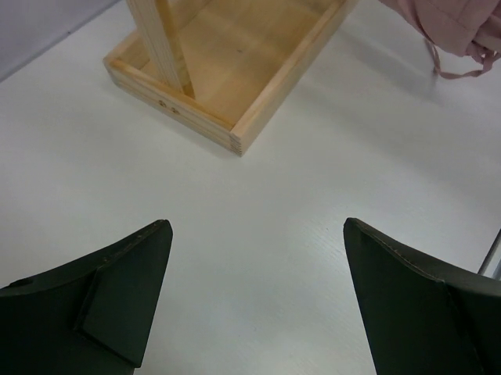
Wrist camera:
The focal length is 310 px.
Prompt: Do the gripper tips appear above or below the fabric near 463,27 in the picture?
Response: below

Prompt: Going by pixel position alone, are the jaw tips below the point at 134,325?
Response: no

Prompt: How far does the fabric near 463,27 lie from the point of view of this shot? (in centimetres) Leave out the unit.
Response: 33.3

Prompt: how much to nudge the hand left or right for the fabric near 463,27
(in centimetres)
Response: right: 22.7

